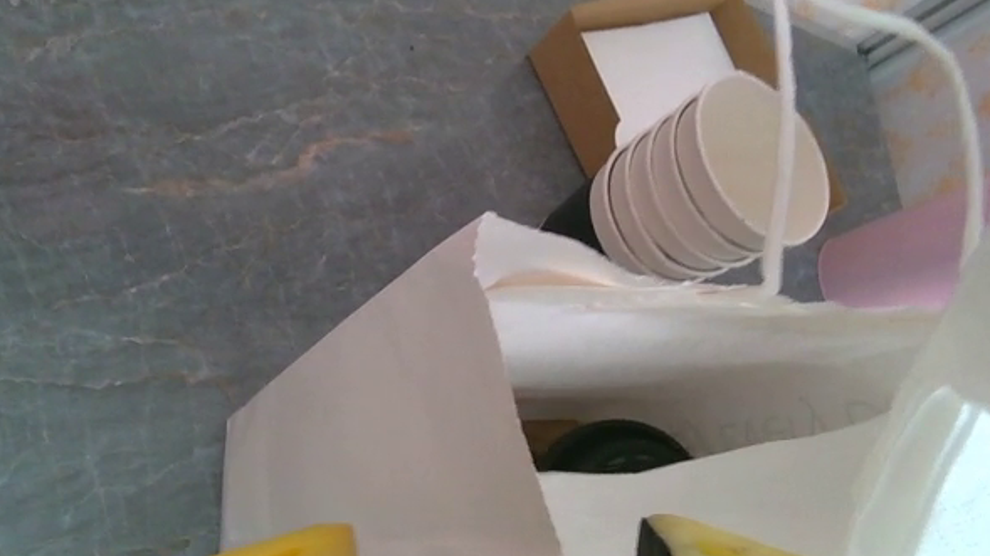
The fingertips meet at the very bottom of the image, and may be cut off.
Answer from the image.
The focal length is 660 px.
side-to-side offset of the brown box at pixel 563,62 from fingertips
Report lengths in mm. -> The lateral move that lines the hand up with the brown box at pixel 563,62 is 48 mm to the right.
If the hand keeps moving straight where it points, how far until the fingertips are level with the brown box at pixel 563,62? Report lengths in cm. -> The approach depth from the fingertips to the brown box at pixel 563,62 is about 43.6 cm.
